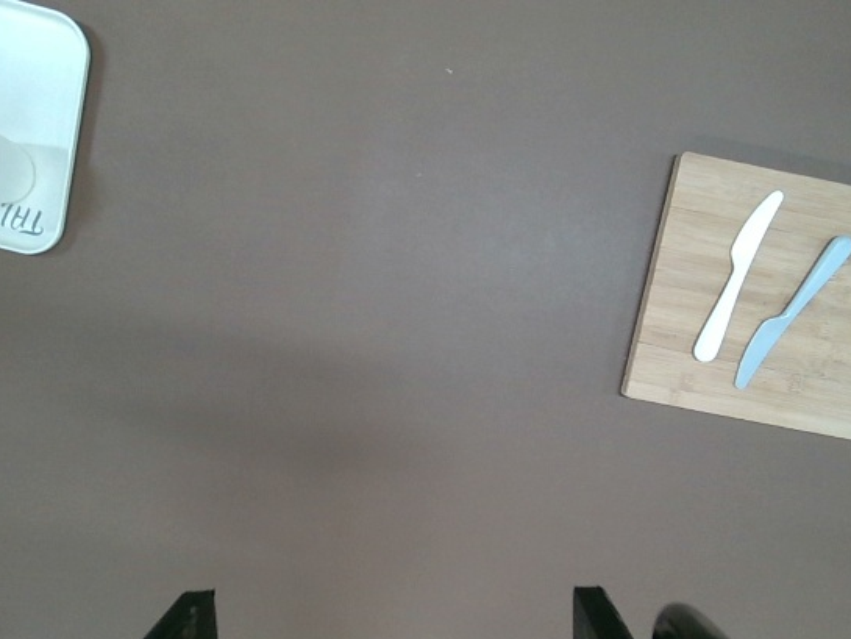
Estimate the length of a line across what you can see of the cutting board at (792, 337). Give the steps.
Real size ≈ 24.1 cm
Opposite edges: (775, 424), (824, 179)
Size in the image = √((824 - 775)² + (424 - 179)²) = 250 px
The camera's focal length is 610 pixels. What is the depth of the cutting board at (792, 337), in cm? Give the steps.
Distance from the camera = focal length · real size / size in the image = 610 · 24.1 / 250 = 58.8 cm
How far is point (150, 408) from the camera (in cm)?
60.6
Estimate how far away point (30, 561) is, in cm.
62.8
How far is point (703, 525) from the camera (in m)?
0.632
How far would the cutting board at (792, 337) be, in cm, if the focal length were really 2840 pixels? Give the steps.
Distance from the camera = focal length · real size / size in the image = 2840 · 24.1 / 250 = 273.8 cm
